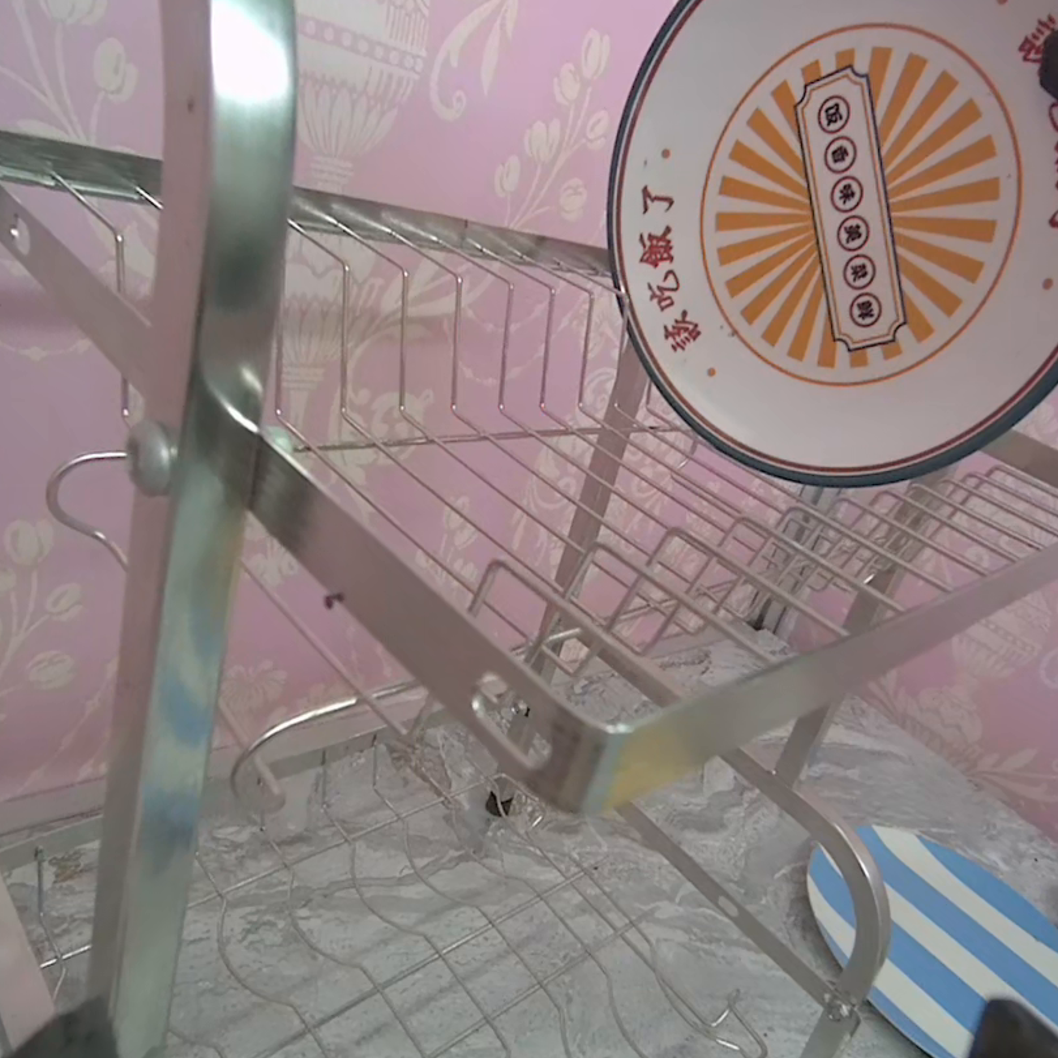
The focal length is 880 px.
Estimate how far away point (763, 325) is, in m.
0.372
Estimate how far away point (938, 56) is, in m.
0.311
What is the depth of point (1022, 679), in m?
0.812
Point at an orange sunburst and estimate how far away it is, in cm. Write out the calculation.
Pixel: (856, 184)
Edge pixels: (725, 137), (994, 272)
Size in the image = √((994 − 725)² + (272 − 137)²) = 301 px
Actual size ≈ 11.7 cm
Depth = focal length × actual size ÷ size in the image = 880 × 11.7 ÷ 301 = 34.2 cm
